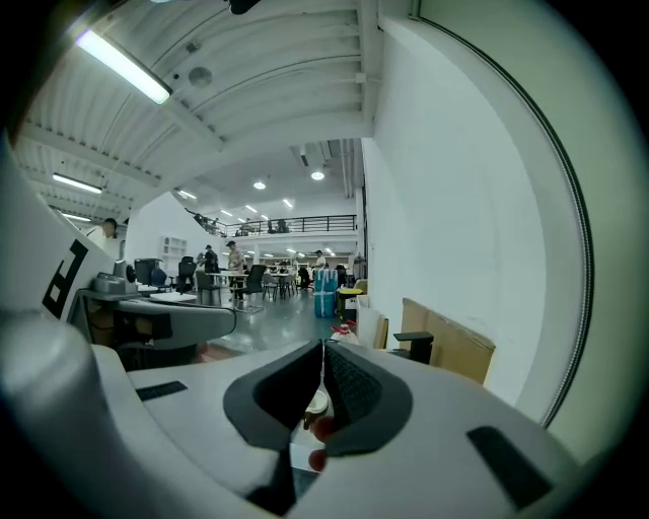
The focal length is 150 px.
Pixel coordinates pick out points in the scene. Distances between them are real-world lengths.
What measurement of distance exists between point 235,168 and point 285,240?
344.2cm

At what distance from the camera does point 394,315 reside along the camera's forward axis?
3.099 feet

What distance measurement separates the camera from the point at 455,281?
0.350 metres

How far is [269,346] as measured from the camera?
1.724 meters

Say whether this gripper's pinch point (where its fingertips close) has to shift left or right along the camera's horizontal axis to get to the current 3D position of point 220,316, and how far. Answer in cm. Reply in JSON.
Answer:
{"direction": "left", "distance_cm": 8.3}

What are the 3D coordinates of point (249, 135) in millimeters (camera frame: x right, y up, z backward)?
(-933, 1619, -1486)

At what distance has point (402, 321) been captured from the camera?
758 mm

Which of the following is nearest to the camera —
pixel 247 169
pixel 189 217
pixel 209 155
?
pixel 209 155

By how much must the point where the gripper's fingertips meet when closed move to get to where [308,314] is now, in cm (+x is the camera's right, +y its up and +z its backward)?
(-29.2, -95.3, -280.4)

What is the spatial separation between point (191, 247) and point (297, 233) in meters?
4.003

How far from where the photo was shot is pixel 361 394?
6.2cm

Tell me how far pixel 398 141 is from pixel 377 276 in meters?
1.319

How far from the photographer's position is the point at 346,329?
3.682 ft

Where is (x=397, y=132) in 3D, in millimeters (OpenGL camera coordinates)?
(459, 827, -734)

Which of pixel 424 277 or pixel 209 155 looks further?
pixel 209 155

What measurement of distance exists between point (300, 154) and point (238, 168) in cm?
248.5

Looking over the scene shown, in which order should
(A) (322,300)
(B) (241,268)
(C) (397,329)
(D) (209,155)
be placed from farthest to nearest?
(B) (241,268), (A) (322,300), (D) (209,155), (C) (397,329)

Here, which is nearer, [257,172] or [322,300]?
[322,300]

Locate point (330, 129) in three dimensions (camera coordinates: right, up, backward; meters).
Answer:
(0.068, 1.505, -1.391)

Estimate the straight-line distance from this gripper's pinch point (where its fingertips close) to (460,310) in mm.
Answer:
427

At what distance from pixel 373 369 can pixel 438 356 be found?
476mm

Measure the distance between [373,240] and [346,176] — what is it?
15.109 ft

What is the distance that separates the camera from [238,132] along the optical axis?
1.460 meters

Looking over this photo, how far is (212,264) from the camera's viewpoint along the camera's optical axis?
363.1 cm

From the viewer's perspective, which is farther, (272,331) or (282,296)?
(282,296)

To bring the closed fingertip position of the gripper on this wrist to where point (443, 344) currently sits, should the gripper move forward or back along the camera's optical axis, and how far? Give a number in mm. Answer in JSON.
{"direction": "forward", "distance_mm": 230}

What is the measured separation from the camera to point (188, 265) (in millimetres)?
2818
